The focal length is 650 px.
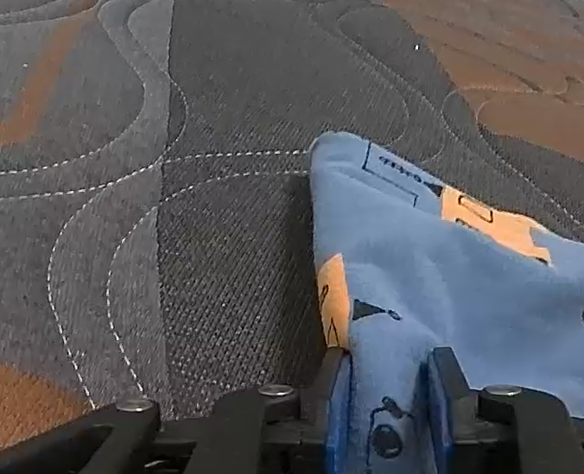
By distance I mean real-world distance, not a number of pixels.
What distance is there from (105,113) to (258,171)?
81mm

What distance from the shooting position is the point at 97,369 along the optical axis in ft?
0.608

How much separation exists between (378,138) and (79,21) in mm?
207

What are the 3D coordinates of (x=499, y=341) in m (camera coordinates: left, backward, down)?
(-0.061, -0.184, 0.031)

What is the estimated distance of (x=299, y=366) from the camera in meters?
0.205

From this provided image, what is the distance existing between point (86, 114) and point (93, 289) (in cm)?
11.8

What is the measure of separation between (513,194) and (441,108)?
0.320 feet

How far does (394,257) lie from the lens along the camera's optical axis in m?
0.193

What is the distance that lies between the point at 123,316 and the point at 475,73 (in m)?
0.370

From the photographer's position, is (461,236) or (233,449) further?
(461,236)

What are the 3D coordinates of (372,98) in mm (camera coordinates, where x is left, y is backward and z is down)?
(-48, -387, -84)

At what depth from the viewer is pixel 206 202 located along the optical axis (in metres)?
0.263

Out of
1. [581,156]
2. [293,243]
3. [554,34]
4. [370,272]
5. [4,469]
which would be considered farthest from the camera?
[554,34]

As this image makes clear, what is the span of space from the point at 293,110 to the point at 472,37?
289 millimetres

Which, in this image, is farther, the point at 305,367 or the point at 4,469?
the point at 305,367

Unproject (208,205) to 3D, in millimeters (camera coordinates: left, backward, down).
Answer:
(34, -261, -12)

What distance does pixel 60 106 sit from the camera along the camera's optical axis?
296 mm

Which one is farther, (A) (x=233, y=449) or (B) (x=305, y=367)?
(B) (x=305, y=367)

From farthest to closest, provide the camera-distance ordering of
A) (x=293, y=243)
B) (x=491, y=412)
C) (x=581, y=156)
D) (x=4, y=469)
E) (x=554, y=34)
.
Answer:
(x=554, y=34), (x=581, y=156), (x=293, y=243), (x=491, y=412), (x=4, y=469)

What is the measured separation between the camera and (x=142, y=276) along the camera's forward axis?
22.1 cm

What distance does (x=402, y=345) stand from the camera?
0.155 m

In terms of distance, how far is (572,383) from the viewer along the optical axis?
7.05 inches

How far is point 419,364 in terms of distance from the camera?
5.98 inches
